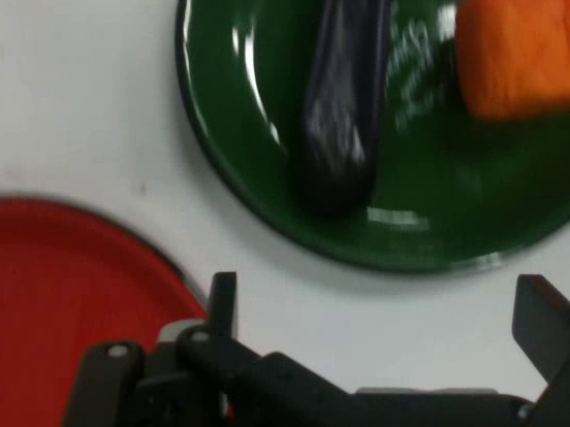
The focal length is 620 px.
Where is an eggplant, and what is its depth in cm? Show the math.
Position in the image: (341, 107)
Opposite edges: (309, 68), (385, 76)
Size in the image = sqrt((385 - 309)^2 + (76 - 68)^2) = 76 px
Actual size ≈ 3.4 cm
Depth = focal length * actual size / size in the image = 620 * 3.4 / 76 = 27.7 cm
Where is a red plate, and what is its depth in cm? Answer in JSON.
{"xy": [40, 304], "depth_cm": 31.1}
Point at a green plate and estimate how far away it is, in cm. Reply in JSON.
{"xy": [238, 88], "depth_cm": 30.4}
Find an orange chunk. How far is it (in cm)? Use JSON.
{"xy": [527, 45], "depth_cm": 25.3}
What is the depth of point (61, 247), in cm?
30.8
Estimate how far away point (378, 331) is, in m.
0.300
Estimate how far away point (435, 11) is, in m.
0.305
